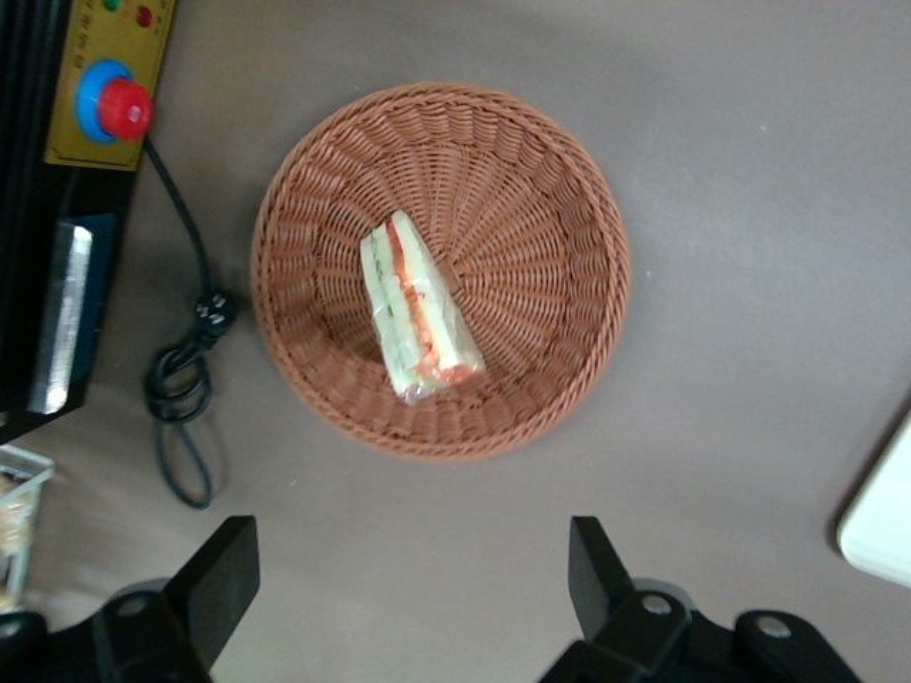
Input: How far off is the tray from whoever took this picture (centimeters)?
Output: 50.8
Input: How far does the sandwich lie from the point of view of this shot (centimeters)?
Output: 38.5
Input: Could you tell me whether the basket would fit into a gap 10 cm wide? Answer yes or no.
Output: No
Input: What's the straight distance from the basket seen at (x=554, y=199) over to the sandwich seen at (x=416, y=320) (centimeters)?
Output: 15.5
Input: Range to the basket (centimeters)?
Output: 43.9
